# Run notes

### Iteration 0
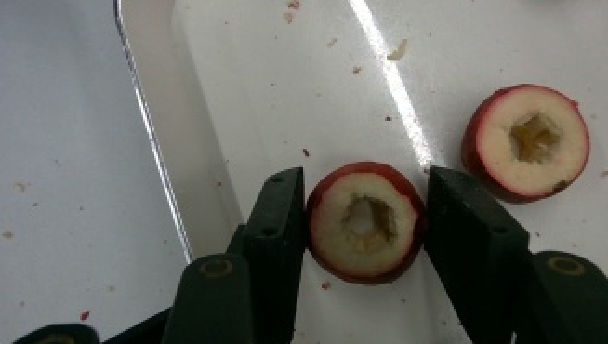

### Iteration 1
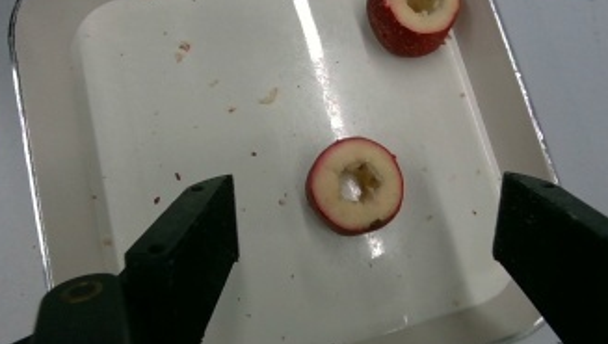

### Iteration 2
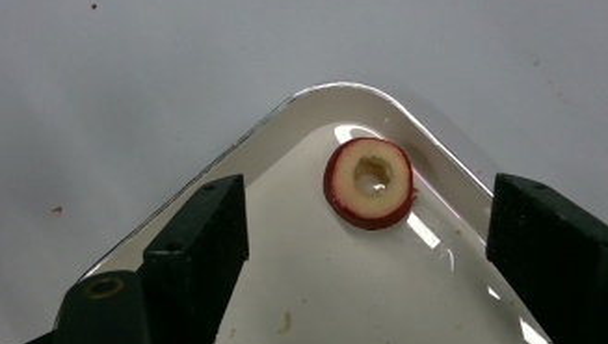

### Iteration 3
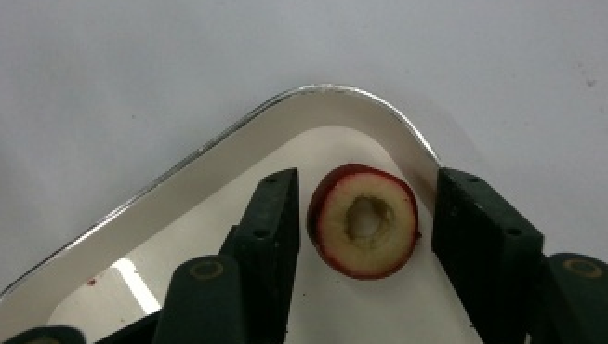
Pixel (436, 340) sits 4.5 inches from the camera.
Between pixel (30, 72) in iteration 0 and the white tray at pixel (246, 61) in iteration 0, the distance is 2.8 inches.
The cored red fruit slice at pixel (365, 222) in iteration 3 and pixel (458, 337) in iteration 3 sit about 1.7 inches from each other.
